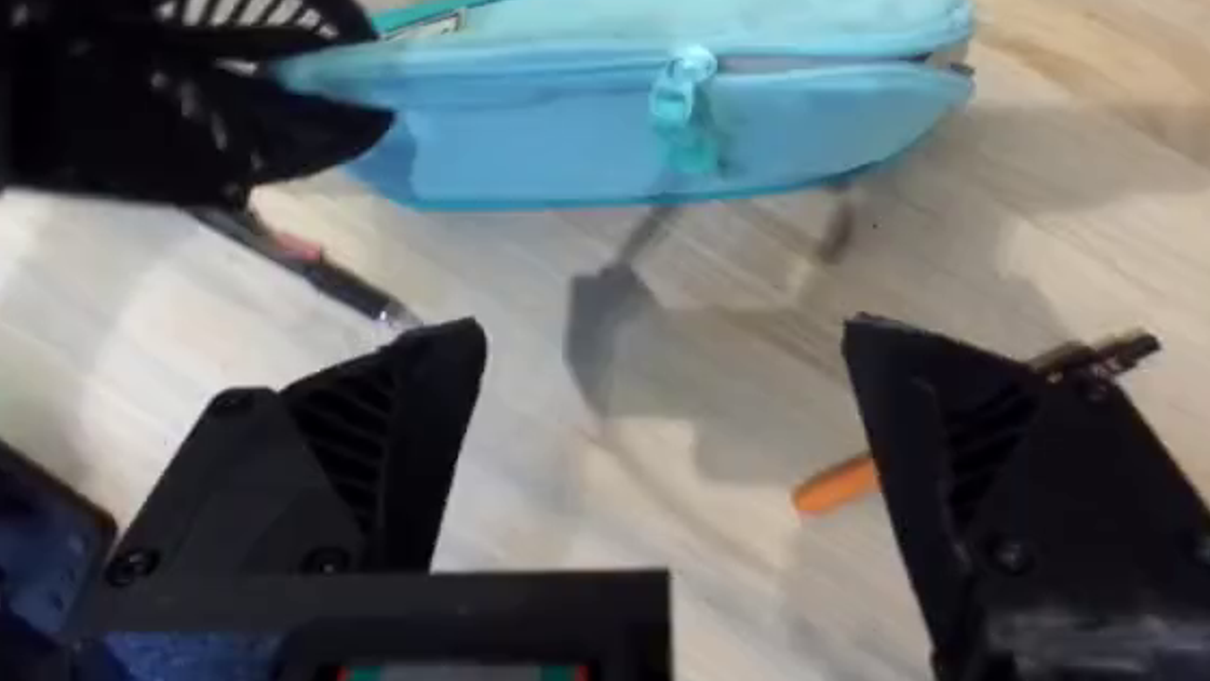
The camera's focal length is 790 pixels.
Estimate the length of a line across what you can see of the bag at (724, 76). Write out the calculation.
Physical size ≈ 17.8 cm
Edge pixels: (393, 126), (966, 40)
Size in the image = √((966 − 393)² + (126 − 40)²) = 579 px
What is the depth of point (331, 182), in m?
0.340
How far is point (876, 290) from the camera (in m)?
0.306
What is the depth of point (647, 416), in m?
0.330
